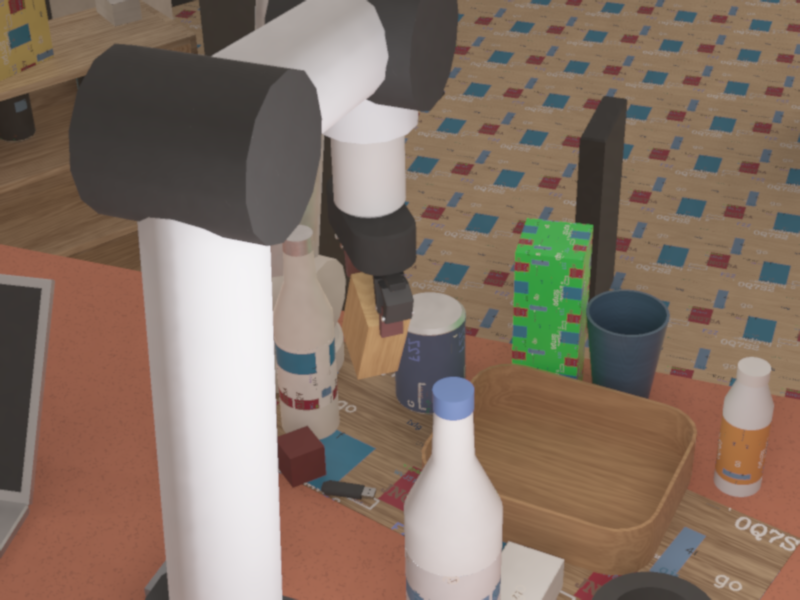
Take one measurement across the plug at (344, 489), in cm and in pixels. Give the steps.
Actual span ≈ 5.3 cm
Opposite edges: (321, 486), (374, 494)
Span in pixels = sqrt((374 - 321)^2 + (494 - 486)^2) = 54 px
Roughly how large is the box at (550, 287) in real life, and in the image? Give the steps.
Actual span ≈ 15.4 cm
Opposite edges: (545, 370), (555, 221)
Span in pixels = sqrt((555 - 545)^2 + (370 - 221)^2) = 149 px
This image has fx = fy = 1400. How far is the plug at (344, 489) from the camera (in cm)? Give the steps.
Depth = focal length * actual span / span in pixels = 1400 * 5.3 / 54 = 137.4 cm
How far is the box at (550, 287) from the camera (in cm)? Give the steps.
Depth = focal length * actual span / span in pixels = 1400 * 15.4 / 149 = 144.7 cm
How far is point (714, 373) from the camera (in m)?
2.98
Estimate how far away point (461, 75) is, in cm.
421.3
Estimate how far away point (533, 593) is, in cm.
120.5
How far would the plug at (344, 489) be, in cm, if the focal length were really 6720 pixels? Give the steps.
Depth = focal length * actual span / span in pixels = 6720 * 5.3 / 54 = 659.6 cm
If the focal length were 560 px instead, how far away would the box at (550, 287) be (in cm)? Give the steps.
Depth = focal length * actual span / span in pixels = 560 * 15.4 / 149 = 57.9 cm
